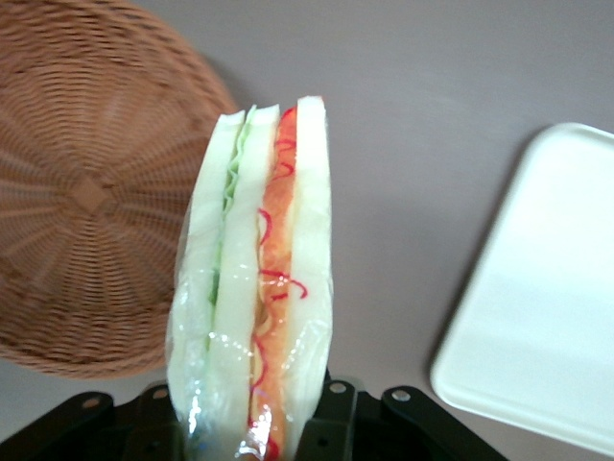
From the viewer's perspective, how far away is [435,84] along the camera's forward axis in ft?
0.97

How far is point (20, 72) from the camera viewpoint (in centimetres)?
29.2

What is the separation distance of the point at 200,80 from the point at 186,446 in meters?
0.23

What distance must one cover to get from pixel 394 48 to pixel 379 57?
0.044ft

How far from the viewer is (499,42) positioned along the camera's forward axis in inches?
11.28

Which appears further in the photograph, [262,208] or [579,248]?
[579,248]

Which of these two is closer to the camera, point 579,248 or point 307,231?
point 307,231

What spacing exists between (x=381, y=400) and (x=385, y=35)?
10.79 inches

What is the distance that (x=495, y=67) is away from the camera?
0.29 m

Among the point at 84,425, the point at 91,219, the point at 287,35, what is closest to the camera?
the point at 84,425

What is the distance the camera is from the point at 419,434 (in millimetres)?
96

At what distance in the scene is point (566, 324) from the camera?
33.0 centimetres

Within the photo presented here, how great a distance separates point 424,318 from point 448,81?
0.665ft

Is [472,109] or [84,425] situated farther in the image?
[472,109]

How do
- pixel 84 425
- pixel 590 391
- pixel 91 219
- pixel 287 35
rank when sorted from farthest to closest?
pixel 590 391 > pixel 91 219 > pixel 287 35 > pixel 84 425

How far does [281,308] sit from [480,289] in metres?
0.28

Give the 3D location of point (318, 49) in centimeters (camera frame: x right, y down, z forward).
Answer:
(0.7, -14.6, 29.2)

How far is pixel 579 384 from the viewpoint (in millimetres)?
342

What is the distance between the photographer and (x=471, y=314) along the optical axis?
331 mm

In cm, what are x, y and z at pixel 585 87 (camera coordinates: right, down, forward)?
(21.7, -11.6, 29.1)

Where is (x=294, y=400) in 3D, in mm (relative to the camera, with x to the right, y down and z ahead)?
(-4, 42, 94)

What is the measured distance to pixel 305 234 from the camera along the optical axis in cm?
10.7

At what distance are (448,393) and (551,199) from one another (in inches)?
7.69
